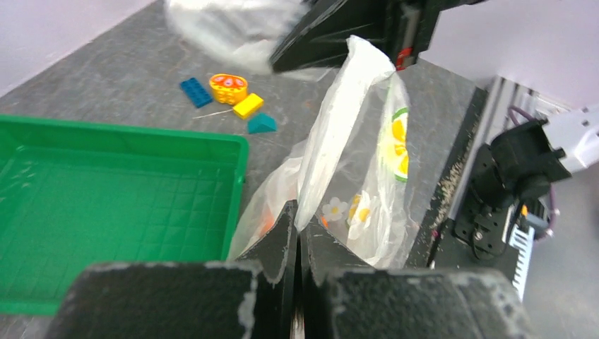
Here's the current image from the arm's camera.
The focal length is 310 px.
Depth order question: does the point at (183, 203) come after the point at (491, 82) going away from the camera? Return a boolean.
false
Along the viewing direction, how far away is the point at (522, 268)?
0.442 m
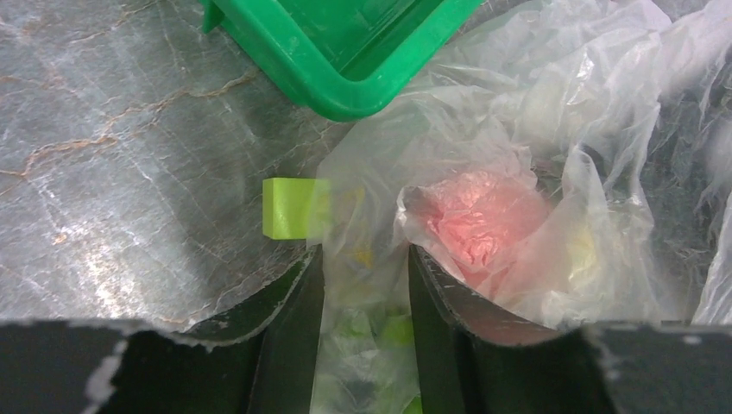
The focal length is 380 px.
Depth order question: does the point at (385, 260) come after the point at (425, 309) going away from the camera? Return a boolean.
true
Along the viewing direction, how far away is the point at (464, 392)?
0.061 m
